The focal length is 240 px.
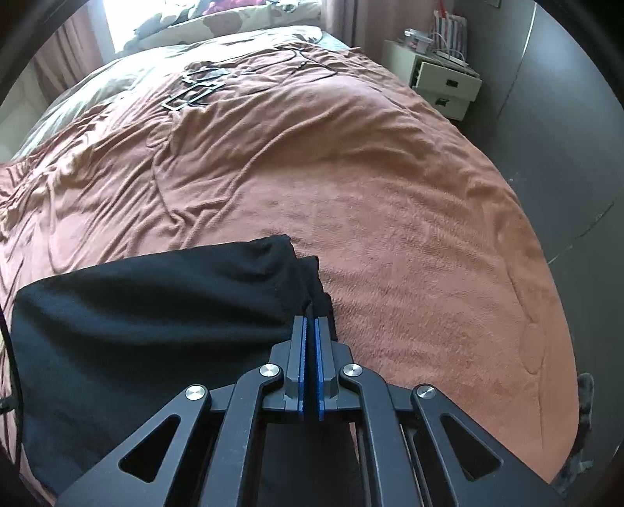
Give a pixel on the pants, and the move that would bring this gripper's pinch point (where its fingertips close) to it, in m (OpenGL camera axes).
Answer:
(156,312), offset (-0.110, 0.001, -0.019)

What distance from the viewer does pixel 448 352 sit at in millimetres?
143

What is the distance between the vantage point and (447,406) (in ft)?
0.19

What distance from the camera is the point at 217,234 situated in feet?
0.63

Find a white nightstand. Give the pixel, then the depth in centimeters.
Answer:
(444, 78), 74.6 centimeters

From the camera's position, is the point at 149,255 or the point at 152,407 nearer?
the point at 152,407

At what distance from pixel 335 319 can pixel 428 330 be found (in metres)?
0.07

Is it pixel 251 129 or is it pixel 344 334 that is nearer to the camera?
pixel 344 334

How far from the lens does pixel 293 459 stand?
0.11 meters

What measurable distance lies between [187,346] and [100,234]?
18.2 centimetres

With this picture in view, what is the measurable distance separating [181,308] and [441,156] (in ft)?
0.97

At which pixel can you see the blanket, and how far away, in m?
(351, 175), 0.229 m

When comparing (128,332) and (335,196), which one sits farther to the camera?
(335,196)

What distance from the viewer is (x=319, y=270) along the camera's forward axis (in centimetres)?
17.6

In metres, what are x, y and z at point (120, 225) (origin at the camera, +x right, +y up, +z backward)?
(-0.199, 0.039, -0.202)

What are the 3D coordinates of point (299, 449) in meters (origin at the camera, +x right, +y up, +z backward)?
(-0.006, -0.110, -0.115)

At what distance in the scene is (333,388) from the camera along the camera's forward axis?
7.4cm

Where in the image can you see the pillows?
[218, 23]

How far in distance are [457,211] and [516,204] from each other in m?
0.11

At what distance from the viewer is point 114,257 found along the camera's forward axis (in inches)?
7.21

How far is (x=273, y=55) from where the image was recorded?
401 millimetres
